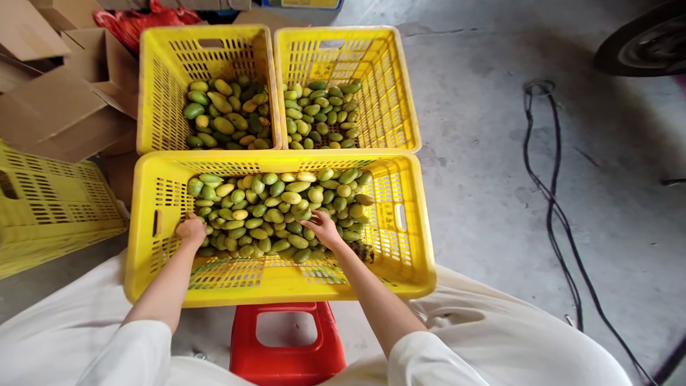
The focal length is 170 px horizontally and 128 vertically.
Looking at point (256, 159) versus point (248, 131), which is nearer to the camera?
point (256, 159)

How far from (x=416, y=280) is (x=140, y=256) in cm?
59.5

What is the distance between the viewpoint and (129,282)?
207 mm

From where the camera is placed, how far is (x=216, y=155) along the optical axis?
30.7cm

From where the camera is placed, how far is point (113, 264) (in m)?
0.212

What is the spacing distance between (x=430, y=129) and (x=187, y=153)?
3.186ft

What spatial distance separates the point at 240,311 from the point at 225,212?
41.8cm

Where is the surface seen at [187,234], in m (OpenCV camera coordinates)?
(-0.382, 0.142, 0.324)

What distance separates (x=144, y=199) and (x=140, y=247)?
0.441 ft

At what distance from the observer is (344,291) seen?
364 mm

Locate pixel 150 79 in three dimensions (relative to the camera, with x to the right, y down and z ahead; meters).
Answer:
(-0.483, -0.404, 0.301)

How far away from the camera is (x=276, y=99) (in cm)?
39.9

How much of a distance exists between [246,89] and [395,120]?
53.0cm

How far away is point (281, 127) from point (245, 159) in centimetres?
14.3

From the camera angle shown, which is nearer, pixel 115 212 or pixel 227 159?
pixel 227 159

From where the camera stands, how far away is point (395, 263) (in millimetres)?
514

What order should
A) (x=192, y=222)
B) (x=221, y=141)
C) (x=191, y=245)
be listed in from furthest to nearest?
(x=221, y=141) > (x=192, y=222) > (x=191, y=245)

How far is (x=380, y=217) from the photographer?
55.4 centimetres

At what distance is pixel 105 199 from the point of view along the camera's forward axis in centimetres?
36.8

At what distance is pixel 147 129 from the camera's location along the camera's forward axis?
283mm

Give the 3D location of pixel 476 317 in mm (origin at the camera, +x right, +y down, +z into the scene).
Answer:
(168, 227, 315)

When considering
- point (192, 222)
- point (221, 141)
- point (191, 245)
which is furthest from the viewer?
point (221, 141)
